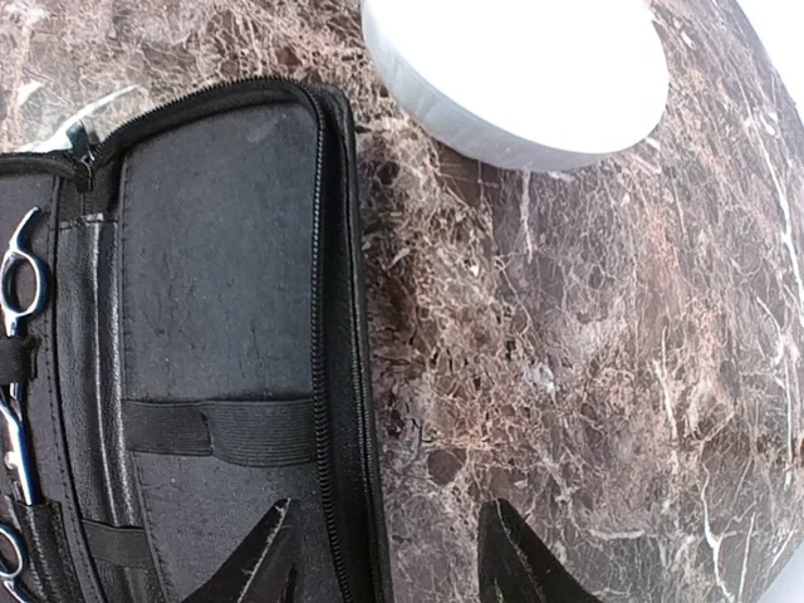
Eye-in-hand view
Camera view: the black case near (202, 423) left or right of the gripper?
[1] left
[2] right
[1]
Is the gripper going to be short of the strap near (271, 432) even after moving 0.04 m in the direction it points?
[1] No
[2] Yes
[1]
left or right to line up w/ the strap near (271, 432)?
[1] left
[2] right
[1]
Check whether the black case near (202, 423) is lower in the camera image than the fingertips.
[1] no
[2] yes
[1]
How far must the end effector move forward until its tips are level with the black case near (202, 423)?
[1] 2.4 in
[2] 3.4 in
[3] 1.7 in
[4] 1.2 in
[4]
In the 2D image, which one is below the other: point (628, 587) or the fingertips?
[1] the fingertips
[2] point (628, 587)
[2]
